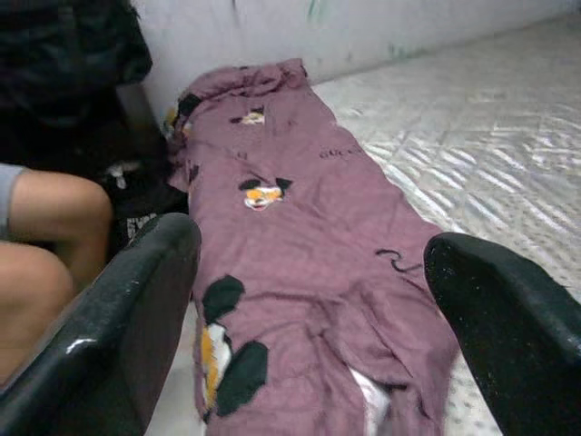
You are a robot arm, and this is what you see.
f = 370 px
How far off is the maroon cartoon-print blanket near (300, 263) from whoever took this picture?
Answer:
0.617m
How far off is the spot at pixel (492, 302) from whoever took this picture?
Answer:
0.073m
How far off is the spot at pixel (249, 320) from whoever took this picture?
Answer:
0.544m
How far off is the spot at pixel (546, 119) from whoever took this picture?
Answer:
0.896m
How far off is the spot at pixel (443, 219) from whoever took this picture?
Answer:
0.671m
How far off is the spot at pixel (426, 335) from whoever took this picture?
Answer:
0.425m
